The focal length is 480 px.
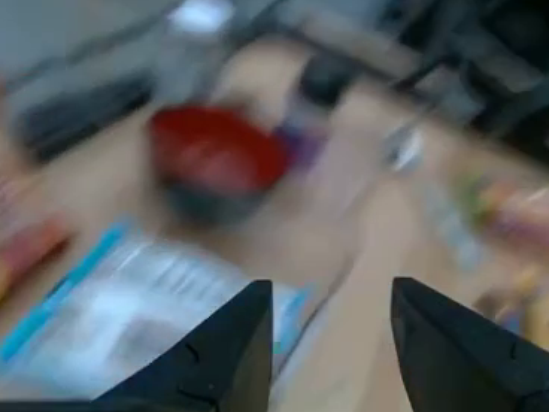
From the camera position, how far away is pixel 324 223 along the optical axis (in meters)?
0.437

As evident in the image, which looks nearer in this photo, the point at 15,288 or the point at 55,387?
the point at 55,387

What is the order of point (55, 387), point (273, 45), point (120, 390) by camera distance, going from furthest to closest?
point (273, 45) > point (55, 387) > point (120, 390)

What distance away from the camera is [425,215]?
0.490 meters

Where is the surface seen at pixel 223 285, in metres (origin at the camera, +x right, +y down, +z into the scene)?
(-0.030, 0.048, 0.289)

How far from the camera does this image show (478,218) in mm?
509

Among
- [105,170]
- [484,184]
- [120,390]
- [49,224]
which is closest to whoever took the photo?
[120,390]

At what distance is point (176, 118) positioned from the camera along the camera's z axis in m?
0.394

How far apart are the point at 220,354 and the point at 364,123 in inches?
21.91

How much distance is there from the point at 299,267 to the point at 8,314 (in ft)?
0.667

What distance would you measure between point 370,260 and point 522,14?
21.9cm

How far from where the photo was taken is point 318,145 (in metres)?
0.431

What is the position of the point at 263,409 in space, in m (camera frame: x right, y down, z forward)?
(-0.002, 0.037, 0.088)

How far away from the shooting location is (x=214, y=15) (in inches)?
17.03

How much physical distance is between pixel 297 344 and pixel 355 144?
0.290 m

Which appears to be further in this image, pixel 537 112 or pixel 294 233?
pixel 294 233

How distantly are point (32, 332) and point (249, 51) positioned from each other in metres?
0.499

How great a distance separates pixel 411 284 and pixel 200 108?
13.10 inches

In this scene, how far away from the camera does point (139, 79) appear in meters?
0.482

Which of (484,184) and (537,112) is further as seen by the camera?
(484,184)

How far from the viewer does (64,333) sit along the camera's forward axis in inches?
9.76

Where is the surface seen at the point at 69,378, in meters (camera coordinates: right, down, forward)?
(-0.102, 0.086, 0.241)

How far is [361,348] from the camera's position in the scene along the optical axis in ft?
1.124
